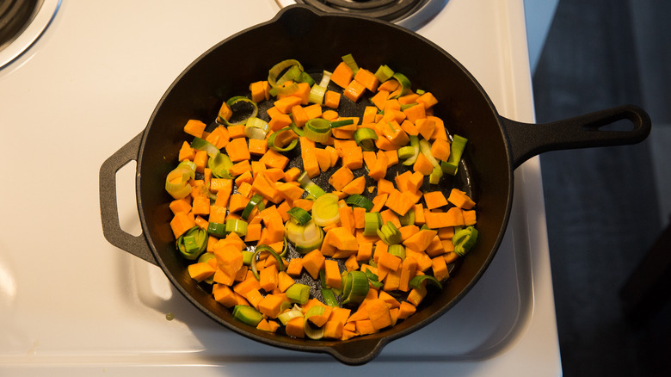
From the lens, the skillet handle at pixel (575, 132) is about 54.7 cm away.
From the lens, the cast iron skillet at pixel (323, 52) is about 65.2 cm away.
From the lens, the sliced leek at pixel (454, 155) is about 63.4 cm away.
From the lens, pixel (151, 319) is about 58.8 cm away.
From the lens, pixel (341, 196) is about 62.1 cm away.
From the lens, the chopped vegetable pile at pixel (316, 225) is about 61.0 cm away.
